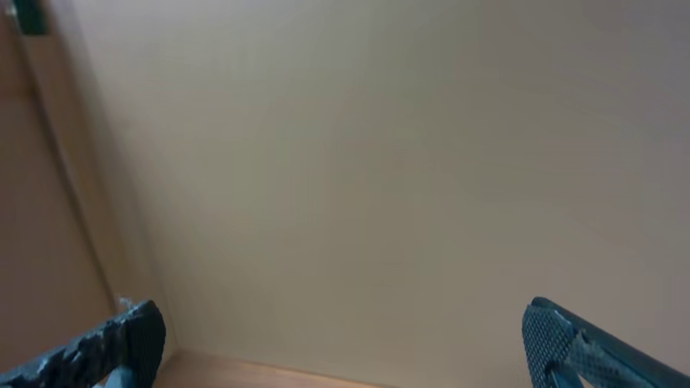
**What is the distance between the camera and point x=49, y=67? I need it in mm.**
571mm or so.

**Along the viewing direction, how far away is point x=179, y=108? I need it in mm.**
I'd say 585mm.

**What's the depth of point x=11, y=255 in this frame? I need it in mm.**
537mm or so.

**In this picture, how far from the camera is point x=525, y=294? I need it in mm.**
I'd estimate 572mm.

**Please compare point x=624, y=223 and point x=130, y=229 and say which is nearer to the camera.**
The nearer one is point x=624, y=223.

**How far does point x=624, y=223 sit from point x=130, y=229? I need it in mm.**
I'd say 859mm.

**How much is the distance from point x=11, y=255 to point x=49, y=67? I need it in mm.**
Looks like 308mm.

